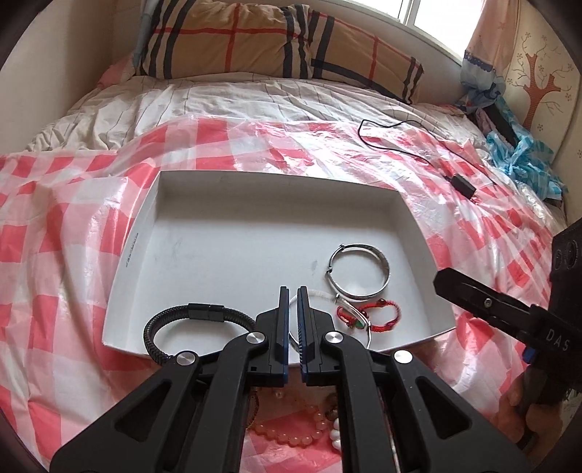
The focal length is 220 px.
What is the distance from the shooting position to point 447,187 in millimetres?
342

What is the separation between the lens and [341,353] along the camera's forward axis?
2.72 inches

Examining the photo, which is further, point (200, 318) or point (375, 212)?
point (375, 212)

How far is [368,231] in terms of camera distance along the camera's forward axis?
0.251m

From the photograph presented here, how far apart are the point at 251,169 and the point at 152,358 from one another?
0.254m

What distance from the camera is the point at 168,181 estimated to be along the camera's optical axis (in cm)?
21.3

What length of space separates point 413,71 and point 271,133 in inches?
36.21

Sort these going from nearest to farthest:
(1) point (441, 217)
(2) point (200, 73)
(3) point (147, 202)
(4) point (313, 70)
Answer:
(3) point (147, 202), (1) point (441, 217), (2) point (200, 73), (4) point (313, 70)

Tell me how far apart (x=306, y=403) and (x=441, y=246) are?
0.241 m

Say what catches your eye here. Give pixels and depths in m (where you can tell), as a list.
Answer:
- thin silver wire bangle (339,301)
- red cord bracelet (385,328)
- checked plastic sheet (66,262)
- white cardboard tray (142,233): 0.177 m

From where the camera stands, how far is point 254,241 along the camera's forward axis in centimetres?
21.5

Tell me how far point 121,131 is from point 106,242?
0.350 meters

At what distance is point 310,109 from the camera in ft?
1.681

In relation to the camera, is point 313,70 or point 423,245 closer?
point 423,245

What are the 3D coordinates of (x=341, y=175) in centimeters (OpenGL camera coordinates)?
(7.6, 9.0, -31.3)

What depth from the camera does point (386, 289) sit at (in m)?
0.208

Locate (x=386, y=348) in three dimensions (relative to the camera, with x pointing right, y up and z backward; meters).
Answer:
(0.087, -0.100, -0.168)

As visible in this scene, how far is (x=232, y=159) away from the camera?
30.8cm
